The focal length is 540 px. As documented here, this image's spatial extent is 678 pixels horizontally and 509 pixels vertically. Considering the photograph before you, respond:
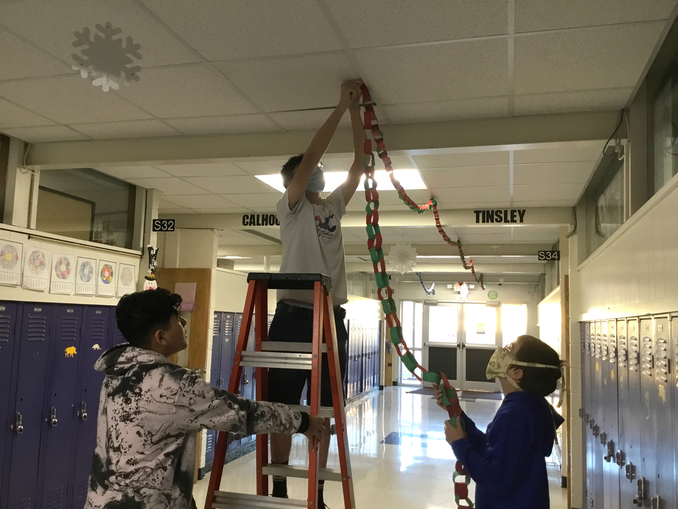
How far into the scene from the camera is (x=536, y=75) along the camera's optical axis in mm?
2600

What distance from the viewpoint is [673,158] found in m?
2.54

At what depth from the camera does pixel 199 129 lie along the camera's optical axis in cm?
350

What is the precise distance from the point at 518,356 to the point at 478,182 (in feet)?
9.68

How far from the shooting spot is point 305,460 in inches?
255

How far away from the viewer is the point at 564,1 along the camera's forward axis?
1992 mm

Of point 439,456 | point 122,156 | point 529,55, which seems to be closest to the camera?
point 529,55

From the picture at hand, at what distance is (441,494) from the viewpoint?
213 inches

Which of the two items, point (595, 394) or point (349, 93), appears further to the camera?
point (595, 394)

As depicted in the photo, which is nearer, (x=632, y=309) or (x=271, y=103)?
(x=632, y=309)

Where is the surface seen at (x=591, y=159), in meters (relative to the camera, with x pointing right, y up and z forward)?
(1.84, 0.69, 3.90)

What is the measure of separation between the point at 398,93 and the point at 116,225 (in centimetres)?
329

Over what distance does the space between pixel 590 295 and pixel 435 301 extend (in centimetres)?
1023

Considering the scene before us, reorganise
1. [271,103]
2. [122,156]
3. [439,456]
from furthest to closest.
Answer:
[439,456], [122,156], [271,103]

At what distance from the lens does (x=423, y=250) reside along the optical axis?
27.4 ft

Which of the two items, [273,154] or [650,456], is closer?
[650,456]

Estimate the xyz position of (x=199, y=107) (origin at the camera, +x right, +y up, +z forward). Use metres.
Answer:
(-0.80, 0.85, 3.10)

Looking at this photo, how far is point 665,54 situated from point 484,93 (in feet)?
2.70

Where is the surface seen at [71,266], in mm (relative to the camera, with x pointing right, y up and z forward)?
(-2129, -98, 4281)

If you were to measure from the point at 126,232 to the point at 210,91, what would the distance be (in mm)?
2732

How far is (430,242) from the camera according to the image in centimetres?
831

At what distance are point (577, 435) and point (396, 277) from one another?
877cm

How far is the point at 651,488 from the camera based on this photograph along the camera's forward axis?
210 cm
